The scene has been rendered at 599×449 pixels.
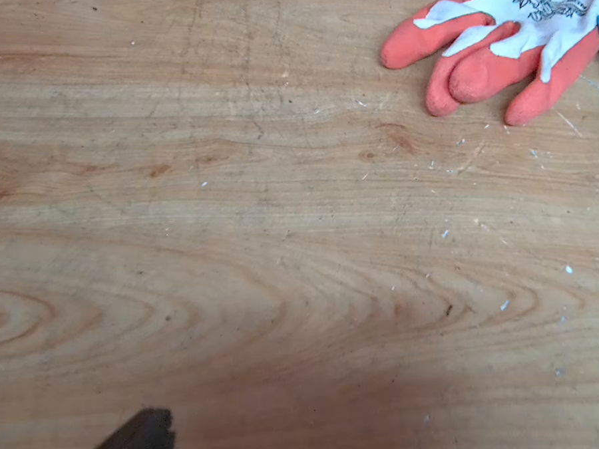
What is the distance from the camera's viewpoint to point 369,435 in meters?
0.156

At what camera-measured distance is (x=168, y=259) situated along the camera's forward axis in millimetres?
200

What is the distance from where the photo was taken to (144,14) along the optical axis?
0.293m

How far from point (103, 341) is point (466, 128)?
181 millimetres

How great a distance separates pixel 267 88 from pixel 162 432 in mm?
180

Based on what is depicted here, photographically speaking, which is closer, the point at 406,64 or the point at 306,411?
the point at 306,411

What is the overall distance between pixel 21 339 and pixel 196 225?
69mm

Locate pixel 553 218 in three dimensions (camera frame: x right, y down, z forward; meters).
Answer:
(0.115, -0.002, 0.185)

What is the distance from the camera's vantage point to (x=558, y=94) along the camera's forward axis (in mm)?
210

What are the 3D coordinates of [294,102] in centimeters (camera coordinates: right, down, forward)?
(-0.1, -6.2, 24.0)

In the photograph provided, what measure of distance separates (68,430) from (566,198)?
0.211 metres

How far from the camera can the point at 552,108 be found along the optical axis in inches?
8.59

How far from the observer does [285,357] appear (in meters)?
0.173

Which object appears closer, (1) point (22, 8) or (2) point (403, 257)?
(2) point (403, 257)

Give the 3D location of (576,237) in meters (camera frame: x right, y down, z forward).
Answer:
(0.122, 0.006, 0.180)

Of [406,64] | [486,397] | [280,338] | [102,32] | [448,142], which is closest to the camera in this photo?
[486,397]

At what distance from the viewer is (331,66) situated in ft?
0.827

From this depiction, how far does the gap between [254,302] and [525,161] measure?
140 mm

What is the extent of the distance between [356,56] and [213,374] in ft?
0.574

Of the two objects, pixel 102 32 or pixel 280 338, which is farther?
pixel 102 32

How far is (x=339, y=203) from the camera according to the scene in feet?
0.669

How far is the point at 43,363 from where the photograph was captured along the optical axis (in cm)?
18.5

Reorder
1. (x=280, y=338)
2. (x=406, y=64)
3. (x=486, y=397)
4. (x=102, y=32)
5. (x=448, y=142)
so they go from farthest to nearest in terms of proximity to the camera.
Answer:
(x=102, y=32)
(x=406, y=64)
(x=448, y=142)
(x=280, y=338)
(x=486, y=397)
